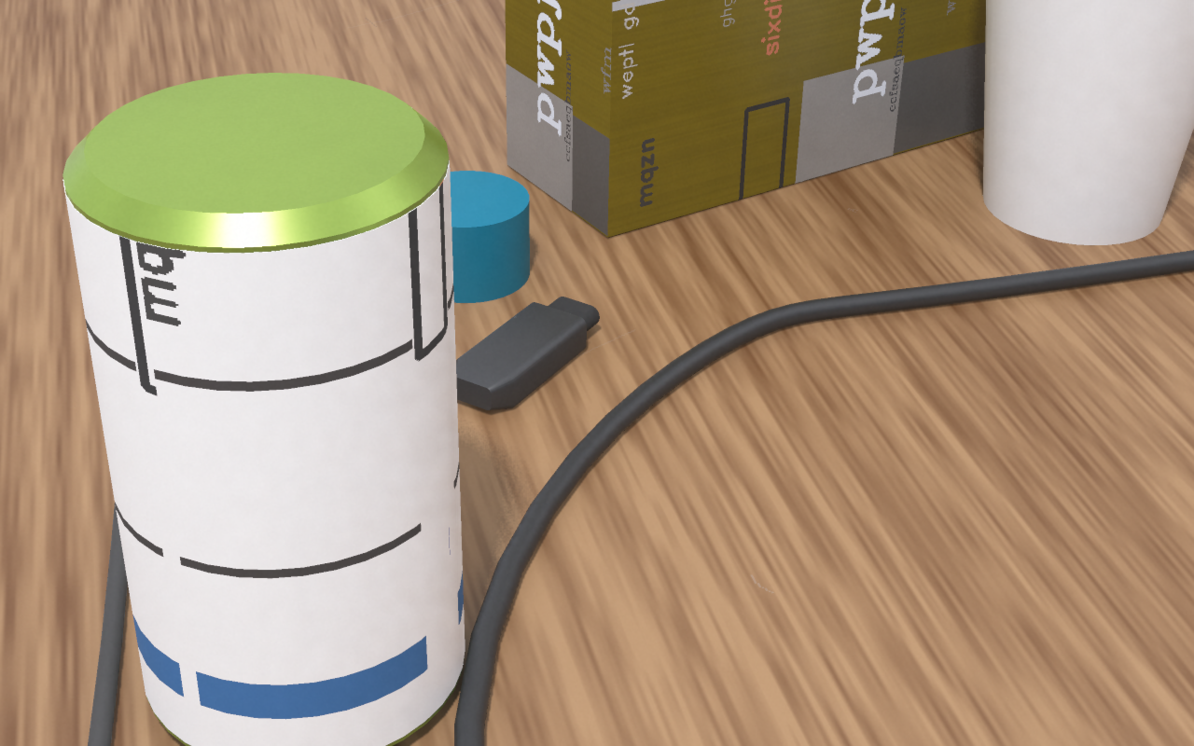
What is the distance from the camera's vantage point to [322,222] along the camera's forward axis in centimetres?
28.2

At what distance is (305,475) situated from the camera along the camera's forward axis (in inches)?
11.95

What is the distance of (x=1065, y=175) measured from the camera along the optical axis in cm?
52.5

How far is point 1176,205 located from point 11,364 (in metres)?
0.357

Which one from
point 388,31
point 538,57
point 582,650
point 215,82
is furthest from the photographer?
point 388,31

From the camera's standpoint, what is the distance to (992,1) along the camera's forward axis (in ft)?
1.710

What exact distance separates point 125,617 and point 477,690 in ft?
0.274

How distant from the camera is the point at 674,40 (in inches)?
20.26

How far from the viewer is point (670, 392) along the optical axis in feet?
1.521

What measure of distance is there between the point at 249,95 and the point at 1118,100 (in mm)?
285

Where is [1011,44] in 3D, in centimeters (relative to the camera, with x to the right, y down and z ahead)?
(12.1, -9.6, 51.6)

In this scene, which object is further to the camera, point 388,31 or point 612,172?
point 388,31

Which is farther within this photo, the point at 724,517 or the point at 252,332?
the point at 724,517

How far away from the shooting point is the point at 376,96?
0.320m

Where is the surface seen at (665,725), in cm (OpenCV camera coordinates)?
(1.4, 7.2, 35.7)

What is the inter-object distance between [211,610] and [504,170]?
28.2cm

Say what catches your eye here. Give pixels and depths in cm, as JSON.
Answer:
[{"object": "can", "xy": [278, 403], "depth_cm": 29.5}]

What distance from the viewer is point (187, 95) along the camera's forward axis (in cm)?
31.9
